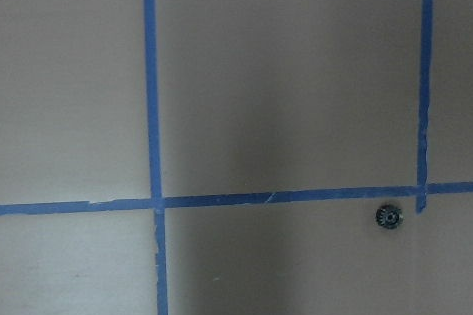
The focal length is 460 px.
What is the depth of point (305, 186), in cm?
42.6
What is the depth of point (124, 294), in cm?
43.9
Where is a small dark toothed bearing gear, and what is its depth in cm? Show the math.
Pixel: (388, 215)
Edges: (376, 217), (402, 217)
Apparent size = 402 - 376 = 26 px
True size ≈ 2.4 cm
Depth = focal length · true size / apparent size = 460 · 2.4 / 26 = 42.5 cm
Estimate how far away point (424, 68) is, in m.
0.413
